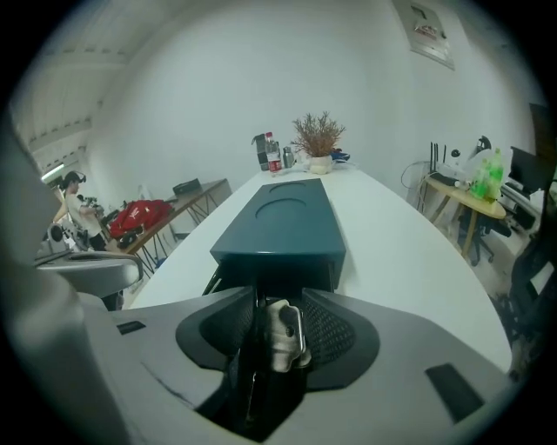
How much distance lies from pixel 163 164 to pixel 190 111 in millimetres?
728

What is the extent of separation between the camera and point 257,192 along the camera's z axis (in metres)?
0.311

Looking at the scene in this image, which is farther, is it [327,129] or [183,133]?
[183,133]

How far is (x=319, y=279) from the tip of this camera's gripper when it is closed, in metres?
0.065

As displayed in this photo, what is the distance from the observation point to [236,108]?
0.890m

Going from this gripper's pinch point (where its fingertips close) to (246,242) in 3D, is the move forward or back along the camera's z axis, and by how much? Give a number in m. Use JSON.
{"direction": "forward", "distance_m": 0.048}

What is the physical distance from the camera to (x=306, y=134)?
52.7cm

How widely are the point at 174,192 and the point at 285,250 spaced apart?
1539 mm

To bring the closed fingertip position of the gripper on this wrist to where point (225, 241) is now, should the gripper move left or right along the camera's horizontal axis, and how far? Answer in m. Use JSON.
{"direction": "left", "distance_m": 0.058}

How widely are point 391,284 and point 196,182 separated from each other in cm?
153.0

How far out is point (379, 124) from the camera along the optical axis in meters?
0.759

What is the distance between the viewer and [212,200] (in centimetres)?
129.7

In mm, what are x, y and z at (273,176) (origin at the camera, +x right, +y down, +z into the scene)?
(-11, -259, 717)

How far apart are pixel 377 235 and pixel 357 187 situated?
0.882 ft

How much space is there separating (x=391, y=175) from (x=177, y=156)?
7.117 ft

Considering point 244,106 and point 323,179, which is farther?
point 244,106

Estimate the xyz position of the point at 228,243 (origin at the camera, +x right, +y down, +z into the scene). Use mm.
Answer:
(-59, 28, 159)

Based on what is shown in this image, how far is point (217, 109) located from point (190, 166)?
2.141 ft

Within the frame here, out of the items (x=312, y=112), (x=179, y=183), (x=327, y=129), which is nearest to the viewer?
(x=327, y=129)

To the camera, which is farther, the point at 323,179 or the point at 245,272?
the point at 323,179

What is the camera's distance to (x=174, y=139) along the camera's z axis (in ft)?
3.516

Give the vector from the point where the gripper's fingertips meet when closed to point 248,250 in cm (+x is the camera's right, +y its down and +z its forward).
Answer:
(-2.3, -2.1, 3.5)

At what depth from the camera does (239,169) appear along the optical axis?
46.48 inches

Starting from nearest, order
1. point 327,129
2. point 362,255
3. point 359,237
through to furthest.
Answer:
point 362,255 < point 359,237 < point 327,129

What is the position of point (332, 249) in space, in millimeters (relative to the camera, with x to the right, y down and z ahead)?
(56, 27, 120)

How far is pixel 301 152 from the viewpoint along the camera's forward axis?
3.292ft

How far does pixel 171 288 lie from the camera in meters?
0.199
